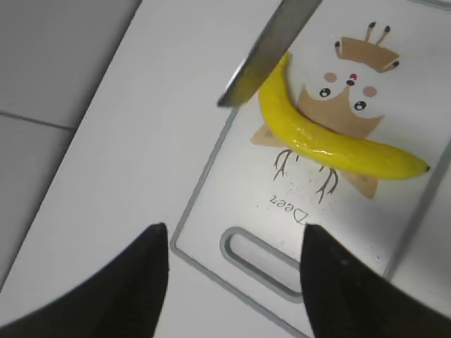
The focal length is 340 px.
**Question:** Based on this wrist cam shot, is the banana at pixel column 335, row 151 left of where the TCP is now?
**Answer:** No.

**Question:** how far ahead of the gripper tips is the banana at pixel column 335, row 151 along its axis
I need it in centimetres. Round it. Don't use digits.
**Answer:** Twenty-one centimetres.

